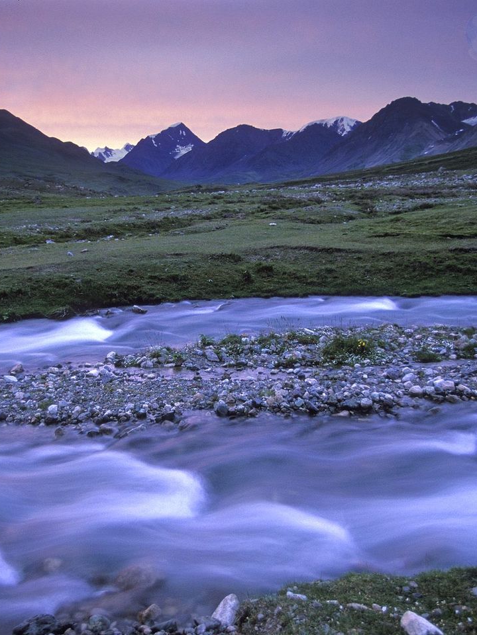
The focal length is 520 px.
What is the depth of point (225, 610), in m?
5.832
